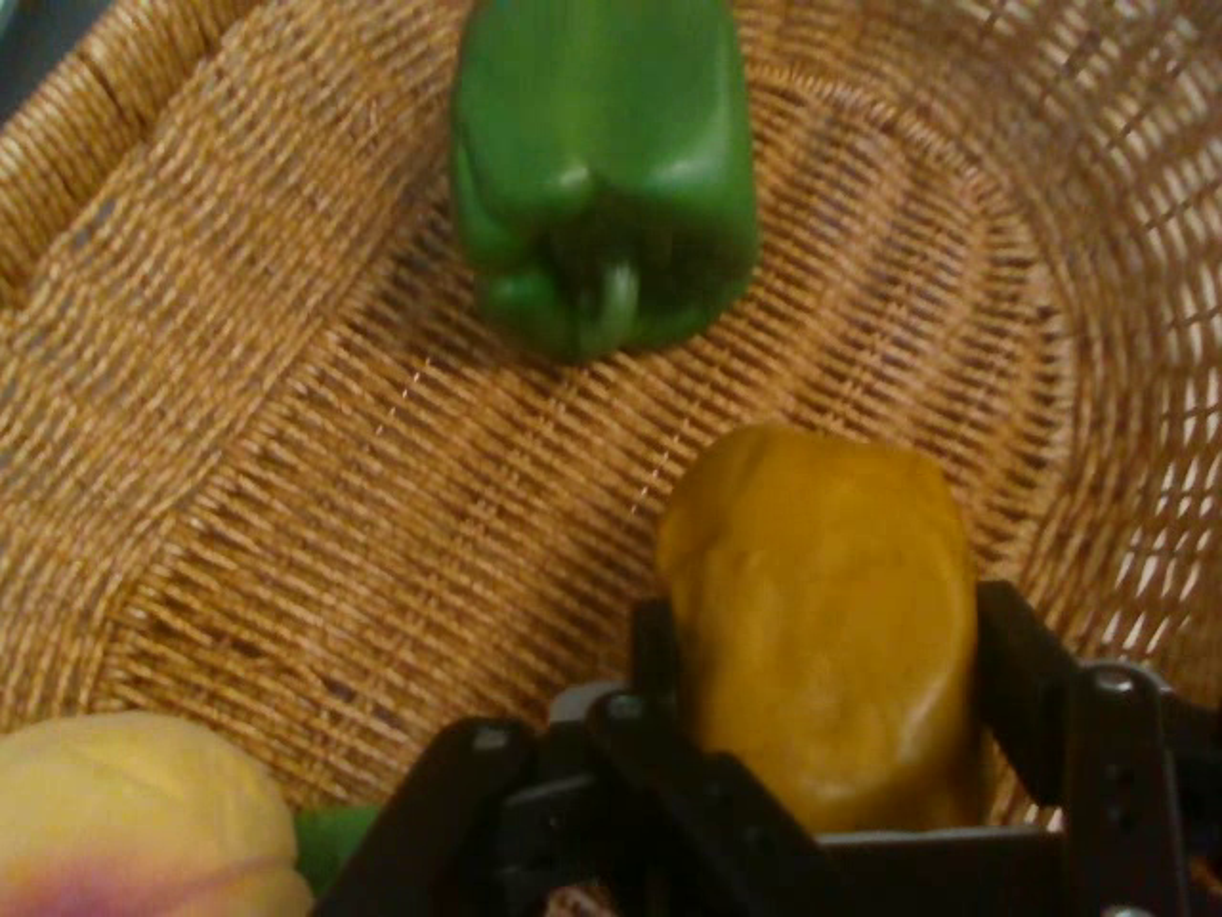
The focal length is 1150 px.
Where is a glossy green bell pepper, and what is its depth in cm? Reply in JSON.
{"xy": [604, 182], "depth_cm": 22.5}
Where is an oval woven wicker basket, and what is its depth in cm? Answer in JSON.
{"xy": [316, 524], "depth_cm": 26.2}
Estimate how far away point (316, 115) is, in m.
0.273
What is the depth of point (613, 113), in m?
0.231
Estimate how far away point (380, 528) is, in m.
0.262
